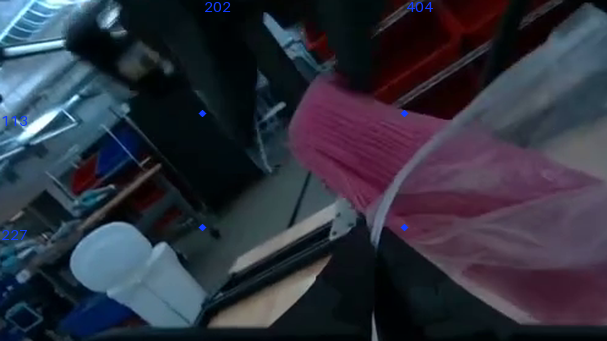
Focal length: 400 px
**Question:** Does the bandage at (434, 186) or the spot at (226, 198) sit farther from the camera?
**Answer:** The spot at (226, 198).

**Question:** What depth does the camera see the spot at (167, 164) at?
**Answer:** 451 cm.

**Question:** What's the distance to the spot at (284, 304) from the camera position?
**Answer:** 59 cm.

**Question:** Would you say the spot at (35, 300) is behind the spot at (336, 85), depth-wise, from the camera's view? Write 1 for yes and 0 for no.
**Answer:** 1

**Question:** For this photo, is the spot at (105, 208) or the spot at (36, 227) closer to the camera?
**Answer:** The spot at (105, 208).

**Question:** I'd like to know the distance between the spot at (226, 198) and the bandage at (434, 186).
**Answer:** 478 cm.

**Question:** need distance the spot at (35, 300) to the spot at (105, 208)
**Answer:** 92 cm.

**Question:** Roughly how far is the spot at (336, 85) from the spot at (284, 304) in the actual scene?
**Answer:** 52 cm.

